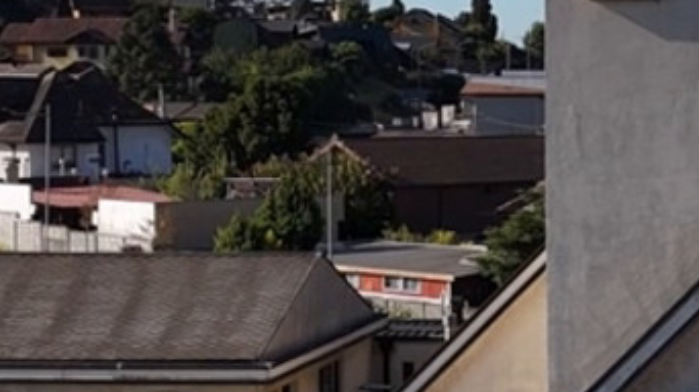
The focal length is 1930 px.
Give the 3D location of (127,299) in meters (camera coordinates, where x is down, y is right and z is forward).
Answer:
(1.91, -4.09, 36.13)

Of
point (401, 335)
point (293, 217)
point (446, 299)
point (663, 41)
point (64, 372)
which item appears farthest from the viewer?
point (293, 217)

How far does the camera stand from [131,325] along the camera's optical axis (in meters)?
35.1

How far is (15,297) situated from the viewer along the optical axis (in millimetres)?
36812

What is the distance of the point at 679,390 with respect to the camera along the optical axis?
22.0m

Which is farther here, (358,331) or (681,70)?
(358,331)

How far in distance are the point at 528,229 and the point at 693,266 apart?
34.5 m

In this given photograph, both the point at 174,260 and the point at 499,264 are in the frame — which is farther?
the point at 499,264

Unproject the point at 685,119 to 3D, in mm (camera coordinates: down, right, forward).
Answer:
(-986, 4303, 24462)

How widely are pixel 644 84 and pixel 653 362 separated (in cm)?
422

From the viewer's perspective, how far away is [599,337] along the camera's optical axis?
24.4 meters

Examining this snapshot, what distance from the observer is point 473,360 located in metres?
27.4

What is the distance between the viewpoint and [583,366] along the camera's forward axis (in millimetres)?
24465

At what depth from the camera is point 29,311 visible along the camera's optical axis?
36182 millimetres

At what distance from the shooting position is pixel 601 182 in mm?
24524

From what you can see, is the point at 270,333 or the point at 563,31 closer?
the point at 563,31

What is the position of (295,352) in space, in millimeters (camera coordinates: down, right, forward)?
(2804, -965, 34696)

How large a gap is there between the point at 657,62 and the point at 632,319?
10.9 ft

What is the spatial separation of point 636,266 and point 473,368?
12.7ft

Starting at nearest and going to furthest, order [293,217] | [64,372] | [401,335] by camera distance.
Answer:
1. [64,372]
2. [401,335]
3. [293,217]

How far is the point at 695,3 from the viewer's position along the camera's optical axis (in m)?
24.3

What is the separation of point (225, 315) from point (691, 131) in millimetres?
12958

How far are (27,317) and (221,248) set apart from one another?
33.0 meters
